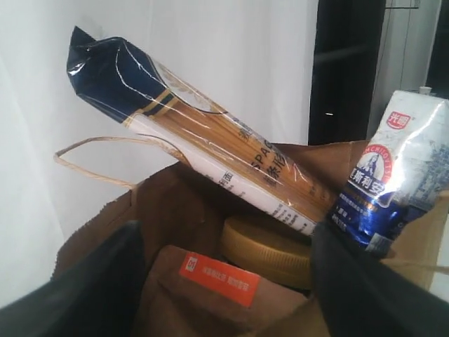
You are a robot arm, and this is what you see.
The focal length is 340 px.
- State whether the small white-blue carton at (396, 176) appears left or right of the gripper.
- Right
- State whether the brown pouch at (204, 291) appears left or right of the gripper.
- Left
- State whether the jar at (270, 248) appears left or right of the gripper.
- Right
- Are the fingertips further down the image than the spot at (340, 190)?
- Yes
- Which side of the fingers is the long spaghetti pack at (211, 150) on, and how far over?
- 1.0 cm to the left
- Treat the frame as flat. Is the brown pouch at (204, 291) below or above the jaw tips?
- Below
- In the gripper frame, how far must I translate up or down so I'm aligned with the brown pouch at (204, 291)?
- 7.4 cm down
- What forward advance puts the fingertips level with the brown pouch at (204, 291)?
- 6.0 cm
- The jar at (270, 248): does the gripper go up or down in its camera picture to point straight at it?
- Down
